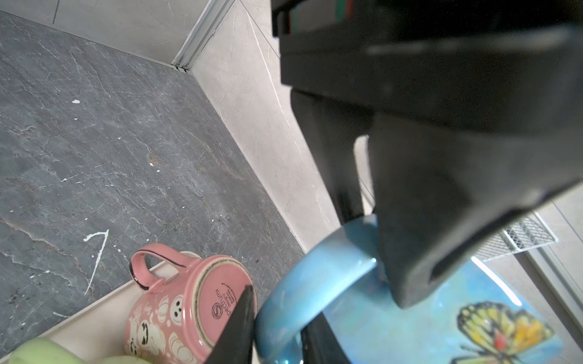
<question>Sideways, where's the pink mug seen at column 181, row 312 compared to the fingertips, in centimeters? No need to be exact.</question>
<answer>8 left</answer>
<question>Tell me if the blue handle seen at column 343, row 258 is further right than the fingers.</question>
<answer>yes</answer>
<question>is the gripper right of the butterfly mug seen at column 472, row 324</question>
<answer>no</answer>
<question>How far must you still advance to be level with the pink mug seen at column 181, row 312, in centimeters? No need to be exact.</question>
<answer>4</answer>
